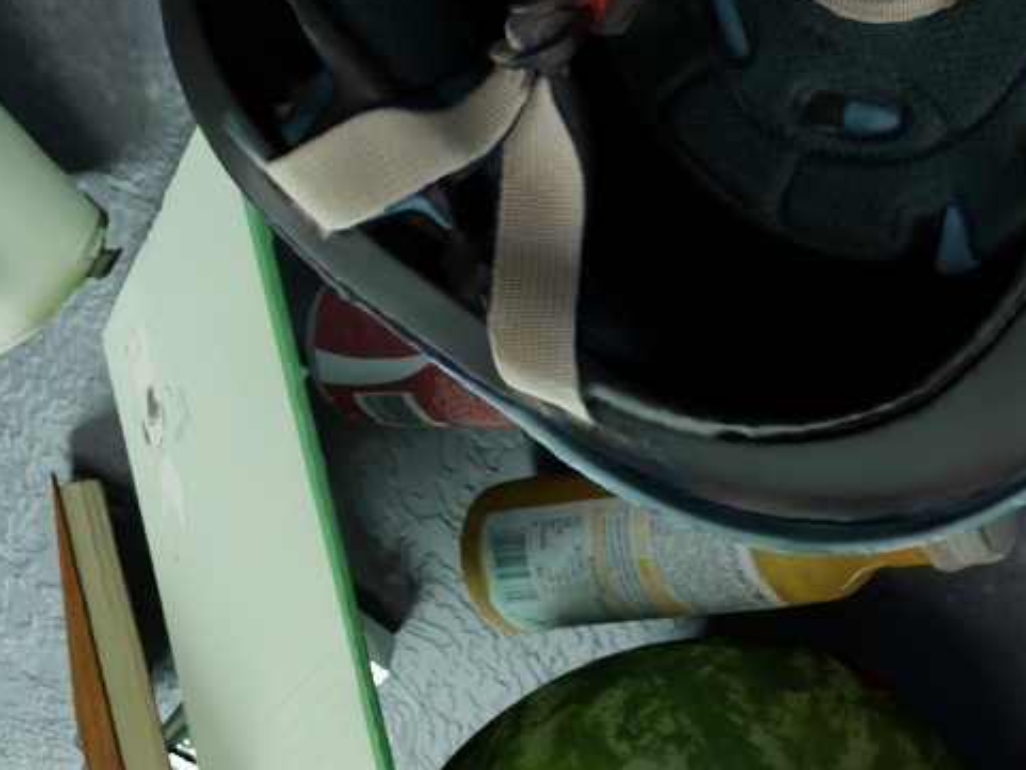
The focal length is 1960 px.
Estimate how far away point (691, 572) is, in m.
0.60
